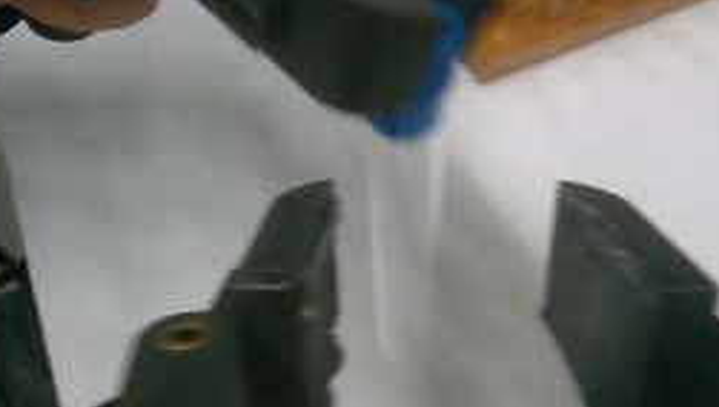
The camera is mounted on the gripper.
The depth at the spot at pixel <267, 256> is 8 cm.
The depth gap between the spot at pixel <411, 371> and the farther spot at pixel <476, 156> is 6 cm.
By my estimate, the spot at pixel <233, 308> is 8 cm from the camera.
Relative to the camera, the spot at pixel <585, 305> sits at a depth of 9 cm.
The distance between the lens and the spot at pixel <78, 302> is 24 cm.
